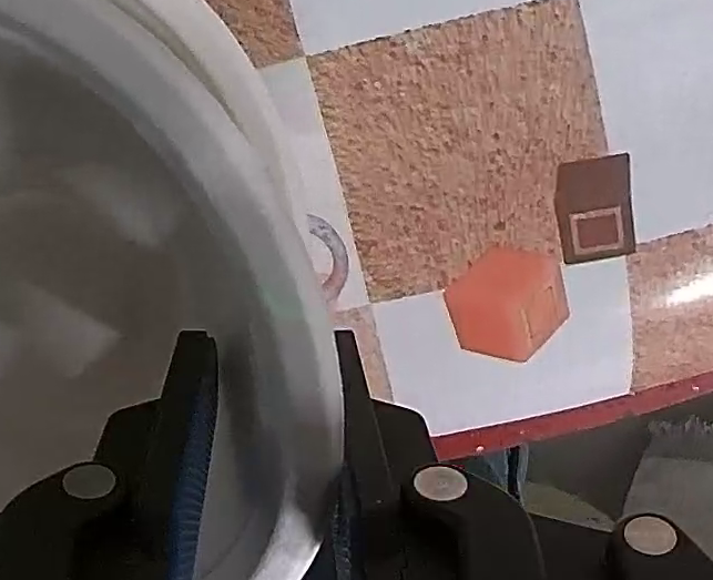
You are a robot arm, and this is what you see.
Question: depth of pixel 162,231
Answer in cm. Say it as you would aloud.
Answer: Twelve centimetres

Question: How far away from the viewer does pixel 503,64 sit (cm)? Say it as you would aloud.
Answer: Fifteen centimetres

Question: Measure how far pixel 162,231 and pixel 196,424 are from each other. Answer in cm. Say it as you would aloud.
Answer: Four centimetres

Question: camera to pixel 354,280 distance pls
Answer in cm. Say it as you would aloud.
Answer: Eighteen centimetres

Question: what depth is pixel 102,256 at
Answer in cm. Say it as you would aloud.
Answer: Thirteen centimetres

